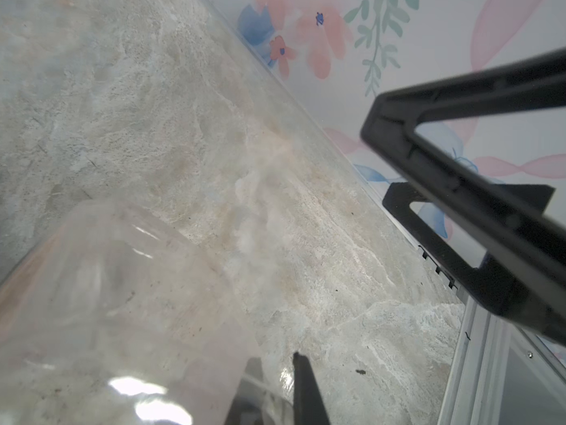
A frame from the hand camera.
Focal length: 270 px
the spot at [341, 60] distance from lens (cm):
33.7
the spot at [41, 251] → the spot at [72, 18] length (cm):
20.3
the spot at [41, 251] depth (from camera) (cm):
18.5
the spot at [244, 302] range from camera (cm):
24.1
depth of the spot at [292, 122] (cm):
33.0
